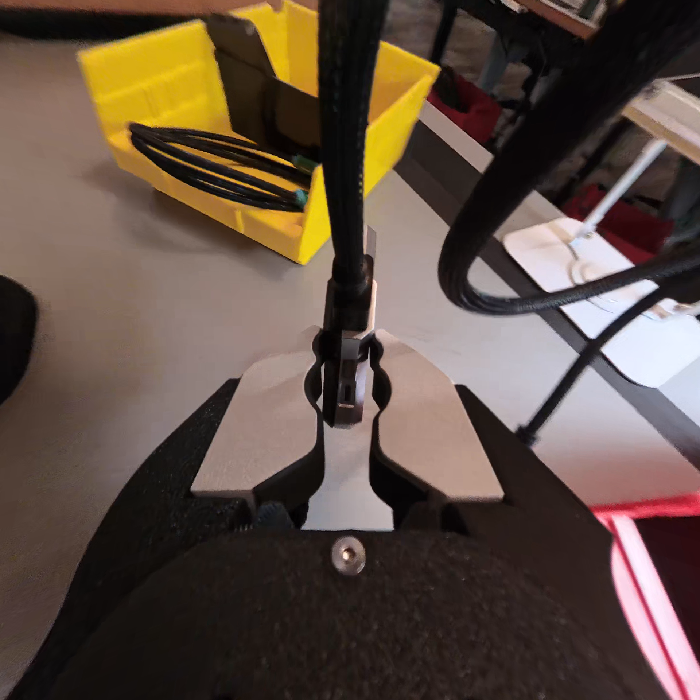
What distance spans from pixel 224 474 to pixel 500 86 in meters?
3.625

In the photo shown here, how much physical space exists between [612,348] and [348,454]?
0.998ft

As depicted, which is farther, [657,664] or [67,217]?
[67,217]

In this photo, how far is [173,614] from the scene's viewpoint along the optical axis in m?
0.043

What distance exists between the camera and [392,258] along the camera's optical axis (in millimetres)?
325

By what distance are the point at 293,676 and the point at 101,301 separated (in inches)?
11.61

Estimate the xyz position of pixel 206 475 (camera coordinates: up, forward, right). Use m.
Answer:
(-0.028, 0.065, -0.032)

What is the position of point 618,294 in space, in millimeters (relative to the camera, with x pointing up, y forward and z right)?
(65, 345, 316)

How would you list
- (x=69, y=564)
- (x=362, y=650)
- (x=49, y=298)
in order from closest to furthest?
(x=362, y=650), (x=69, y=564), (x=49, y=298)

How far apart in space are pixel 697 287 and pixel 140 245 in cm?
137.2

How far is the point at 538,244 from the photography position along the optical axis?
0.378m

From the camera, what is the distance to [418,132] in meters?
0.474

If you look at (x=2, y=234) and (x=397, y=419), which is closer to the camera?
(x=397, y=419)

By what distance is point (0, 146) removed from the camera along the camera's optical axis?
304mm

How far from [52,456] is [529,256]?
1.578 feet

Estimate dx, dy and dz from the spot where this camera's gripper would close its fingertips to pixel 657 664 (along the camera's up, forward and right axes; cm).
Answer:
(-20.4, 3.9, 19.3)

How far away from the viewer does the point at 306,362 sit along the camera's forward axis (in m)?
0.102

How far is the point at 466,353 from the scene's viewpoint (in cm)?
28.0

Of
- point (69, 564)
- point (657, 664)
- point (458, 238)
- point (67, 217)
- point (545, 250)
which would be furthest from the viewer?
point (545, 250)

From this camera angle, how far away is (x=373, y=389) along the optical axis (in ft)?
0.360

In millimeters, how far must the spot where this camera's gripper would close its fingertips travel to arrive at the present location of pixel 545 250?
359

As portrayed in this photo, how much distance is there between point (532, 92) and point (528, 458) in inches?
110.89

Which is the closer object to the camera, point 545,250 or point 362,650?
point 362,650

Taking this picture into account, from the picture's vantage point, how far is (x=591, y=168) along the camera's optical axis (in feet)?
4.830

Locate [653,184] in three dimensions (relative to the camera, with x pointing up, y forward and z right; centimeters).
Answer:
(123.4, 218.7, 225.7)

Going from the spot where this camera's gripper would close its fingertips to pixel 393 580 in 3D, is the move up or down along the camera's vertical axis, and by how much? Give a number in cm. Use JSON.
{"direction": "down", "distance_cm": 4.5}

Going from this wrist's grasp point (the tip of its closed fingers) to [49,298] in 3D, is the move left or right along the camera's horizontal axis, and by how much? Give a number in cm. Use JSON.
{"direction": "left", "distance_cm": 24.0}
